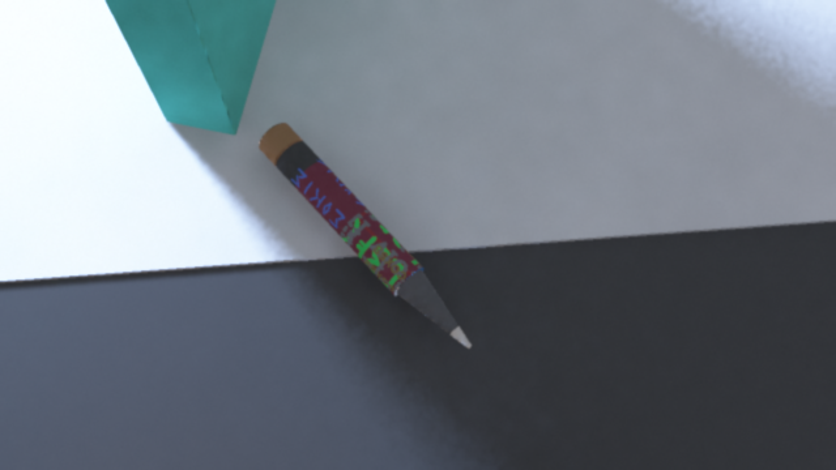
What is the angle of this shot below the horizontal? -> ~71°.
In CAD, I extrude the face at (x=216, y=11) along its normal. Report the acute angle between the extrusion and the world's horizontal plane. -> ~0°.
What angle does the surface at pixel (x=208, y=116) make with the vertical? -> ~0°.
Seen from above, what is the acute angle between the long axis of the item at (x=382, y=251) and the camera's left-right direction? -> ~48°.
